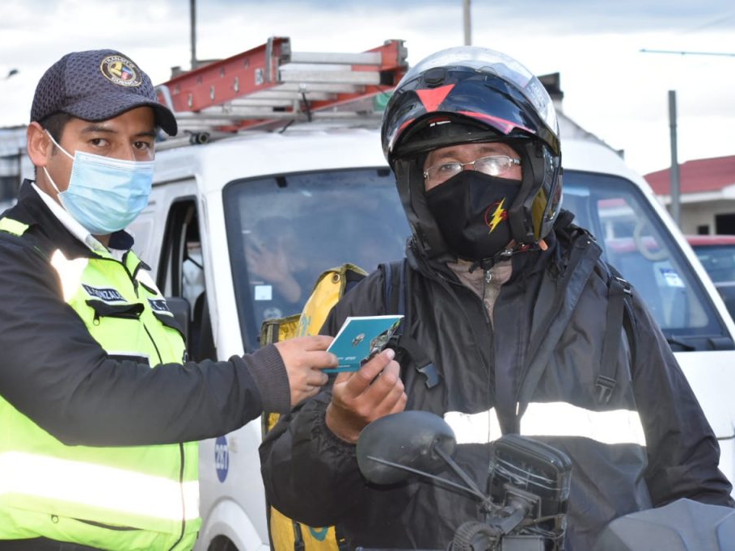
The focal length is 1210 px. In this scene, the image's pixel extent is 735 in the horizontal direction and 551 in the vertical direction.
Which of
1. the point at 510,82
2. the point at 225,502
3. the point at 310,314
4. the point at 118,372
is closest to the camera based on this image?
the point at 118,372

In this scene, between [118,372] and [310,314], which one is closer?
[118,372]

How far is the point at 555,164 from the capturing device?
305cm

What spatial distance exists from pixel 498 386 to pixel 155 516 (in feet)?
2.89

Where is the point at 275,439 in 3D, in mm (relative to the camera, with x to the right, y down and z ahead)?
(-223, 396, 2913)

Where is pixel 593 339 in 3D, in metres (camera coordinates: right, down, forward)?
(0.51, 0.14, 2.72)

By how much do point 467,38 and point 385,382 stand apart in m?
23.7

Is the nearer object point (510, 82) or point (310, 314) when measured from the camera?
point (510, 82)

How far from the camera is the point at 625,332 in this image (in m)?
2.81

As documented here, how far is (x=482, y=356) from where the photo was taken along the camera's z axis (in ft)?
8.93

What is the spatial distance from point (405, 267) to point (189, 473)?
0.76 m

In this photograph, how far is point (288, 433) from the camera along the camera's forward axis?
9.24ft

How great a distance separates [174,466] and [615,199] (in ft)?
9.66

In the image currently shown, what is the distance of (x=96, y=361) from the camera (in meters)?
2.58

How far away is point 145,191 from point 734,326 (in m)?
2.64

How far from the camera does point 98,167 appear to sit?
310cm

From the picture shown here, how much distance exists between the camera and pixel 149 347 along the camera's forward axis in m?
2.95

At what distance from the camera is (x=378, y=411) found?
250 cm

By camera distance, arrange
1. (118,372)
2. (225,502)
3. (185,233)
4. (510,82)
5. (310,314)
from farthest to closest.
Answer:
(185,233) → (225,502) → (310,314) → (510,82) → (118,372)

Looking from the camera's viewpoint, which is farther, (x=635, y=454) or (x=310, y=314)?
(x=310, y=314)

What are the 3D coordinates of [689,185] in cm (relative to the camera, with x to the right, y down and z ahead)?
(1008, -282, 3781)

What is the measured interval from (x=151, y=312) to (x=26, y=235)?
0.42m

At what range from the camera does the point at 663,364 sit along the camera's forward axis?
9.16 feet
